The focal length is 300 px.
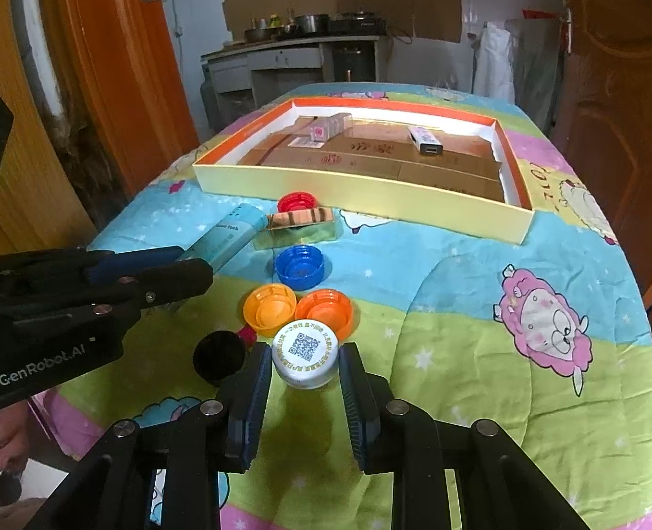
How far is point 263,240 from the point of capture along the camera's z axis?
0.682 ft

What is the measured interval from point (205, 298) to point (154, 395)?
0.073m

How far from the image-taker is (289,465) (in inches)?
4.29

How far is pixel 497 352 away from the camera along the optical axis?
0.138 meters

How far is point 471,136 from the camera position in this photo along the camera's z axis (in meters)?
0.331

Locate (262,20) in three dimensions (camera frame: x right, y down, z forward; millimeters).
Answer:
(-444, -1880, 1665)

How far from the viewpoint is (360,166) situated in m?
0.278

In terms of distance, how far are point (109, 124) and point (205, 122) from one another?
8.742 ft

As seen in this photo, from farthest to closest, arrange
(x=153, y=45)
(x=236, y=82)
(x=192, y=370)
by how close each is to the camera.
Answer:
(x=236, y=82)
(x=153, y=45)
(x=192, y=370)

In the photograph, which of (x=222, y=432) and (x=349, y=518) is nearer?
(x=222, y=432)

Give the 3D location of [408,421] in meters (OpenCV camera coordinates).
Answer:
(0.023, 0.043, 0.072)

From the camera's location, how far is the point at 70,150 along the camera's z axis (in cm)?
22.4

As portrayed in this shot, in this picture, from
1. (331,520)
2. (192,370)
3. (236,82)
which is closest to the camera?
(331,520)

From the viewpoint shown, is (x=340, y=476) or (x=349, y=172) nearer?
(x=340, y=476)

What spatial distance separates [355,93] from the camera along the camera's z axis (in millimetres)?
523

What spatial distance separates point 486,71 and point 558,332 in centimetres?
148.7

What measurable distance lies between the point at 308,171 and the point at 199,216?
0.108 metres

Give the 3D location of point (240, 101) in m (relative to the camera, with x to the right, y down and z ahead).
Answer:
(-0.601, -1.205, 1.871)

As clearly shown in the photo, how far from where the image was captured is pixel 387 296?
0.171 meters

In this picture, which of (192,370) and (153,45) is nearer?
(192,370)

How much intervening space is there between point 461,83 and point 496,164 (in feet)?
6.362

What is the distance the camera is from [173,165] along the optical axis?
33.9 cm

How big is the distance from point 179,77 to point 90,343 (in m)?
0.404
